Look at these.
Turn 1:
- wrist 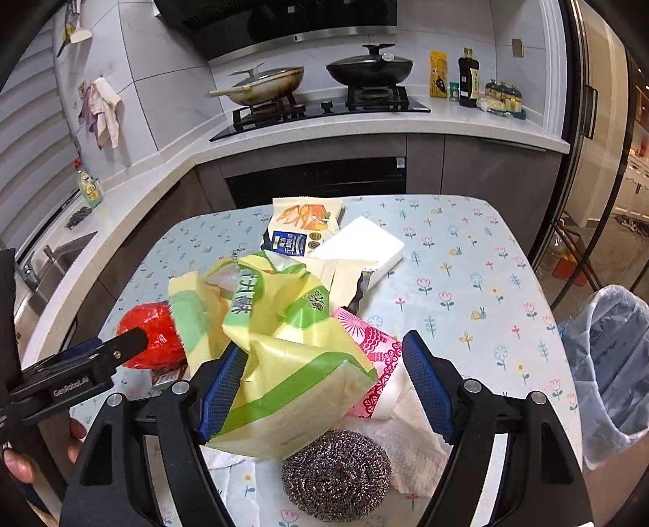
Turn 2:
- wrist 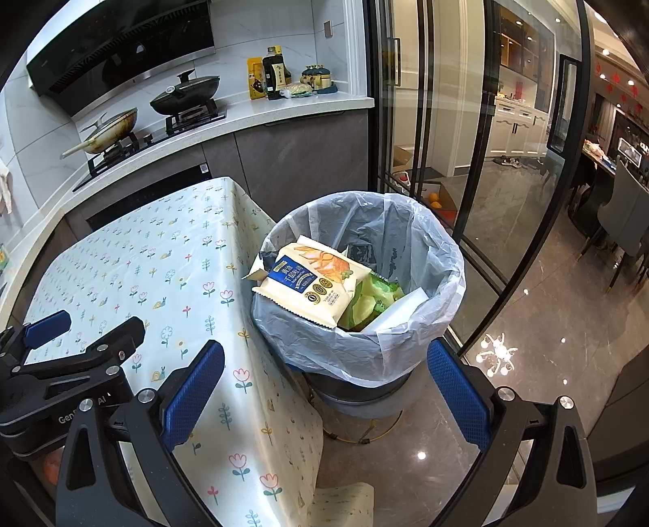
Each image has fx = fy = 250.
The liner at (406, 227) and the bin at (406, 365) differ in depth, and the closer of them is the bin.
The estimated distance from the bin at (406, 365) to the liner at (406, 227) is 20.3 centimeters.
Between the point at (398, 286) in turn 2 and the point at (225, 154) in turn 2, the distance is 73.8 centimeters.
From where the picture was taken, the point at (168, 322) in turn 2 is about 24.4 centimeters away.
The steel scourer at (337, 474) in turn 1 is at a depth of 12.7 centimeters.
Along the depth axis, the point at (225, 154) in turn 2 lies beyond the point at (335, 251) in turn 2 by 41.9 centimeters.
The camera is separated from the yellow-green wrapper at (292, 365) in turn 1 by 10.1 centimeters.
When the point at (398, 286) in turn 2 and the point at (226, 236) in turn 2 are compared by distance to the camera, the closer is the point at (226, 236) in turn 2.
